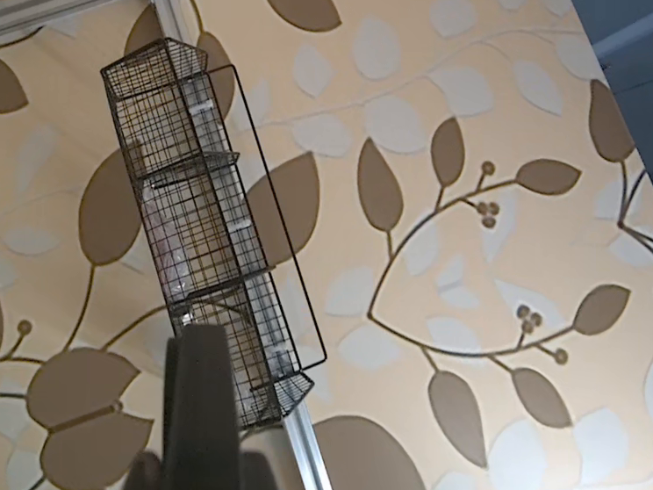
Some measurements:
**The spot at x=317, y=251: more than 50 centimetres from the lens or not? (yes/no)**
yes

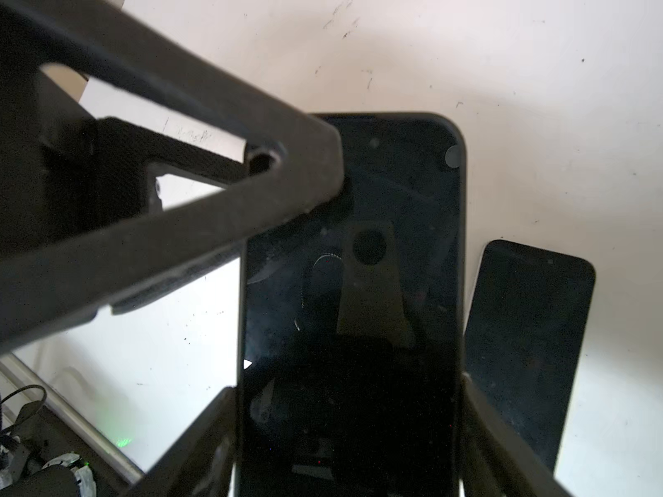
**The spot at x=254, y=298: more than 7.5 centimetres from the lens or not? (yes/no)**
yes

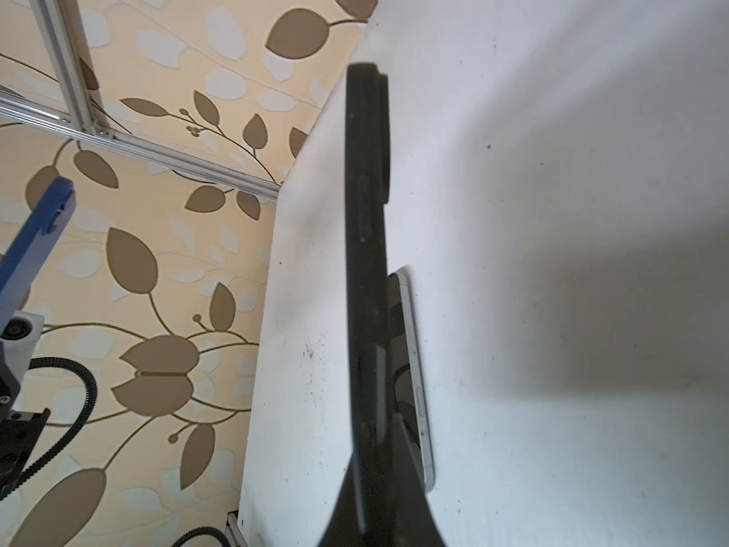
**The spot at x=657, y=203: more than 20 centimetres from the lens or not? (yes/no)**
no

